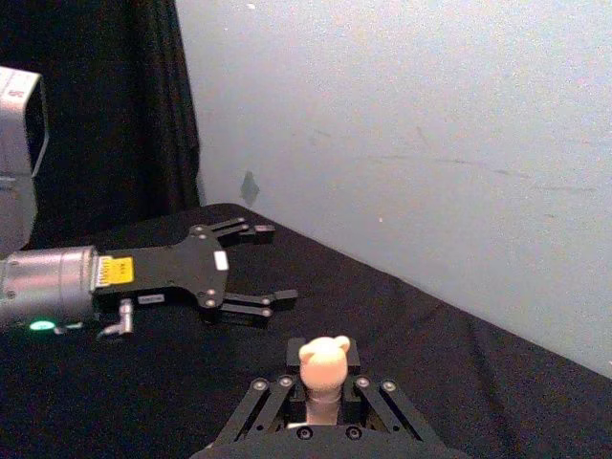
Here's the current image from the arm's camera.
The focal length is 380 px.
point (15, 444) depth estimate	0.299 meters
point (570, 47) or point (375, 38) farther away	point (375, 38)
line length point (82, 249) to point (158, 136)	0.633 meters
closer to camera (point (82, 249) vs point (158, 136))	point (82, 249)
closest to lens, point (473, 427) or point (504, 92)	point (473, 427)
